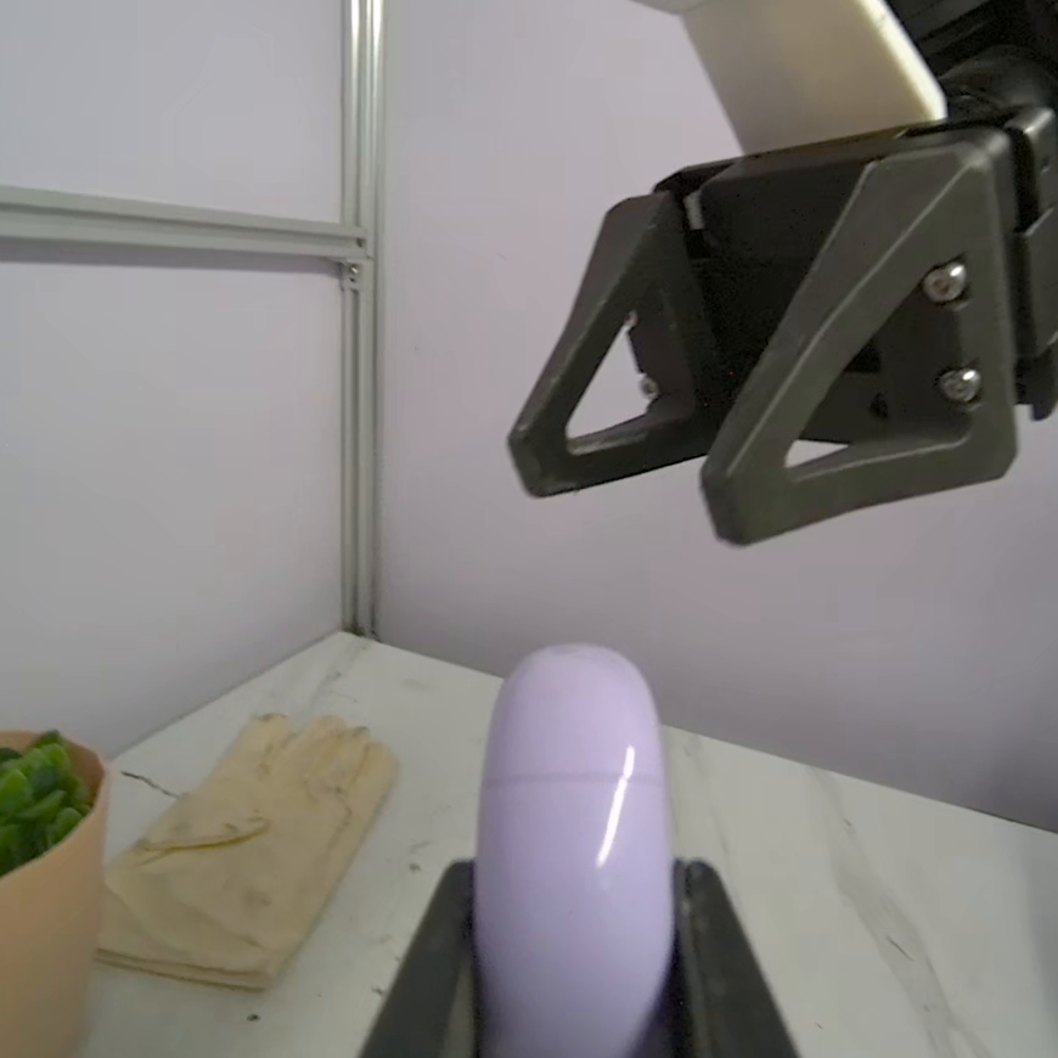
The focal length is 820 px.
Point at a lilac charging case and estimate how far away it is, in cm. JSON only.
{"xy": [575, 926], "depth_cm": 7.6}
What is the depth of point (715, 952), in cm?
7.7
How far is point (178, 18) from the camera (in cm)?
63.9
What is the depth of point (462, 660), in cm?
90.6
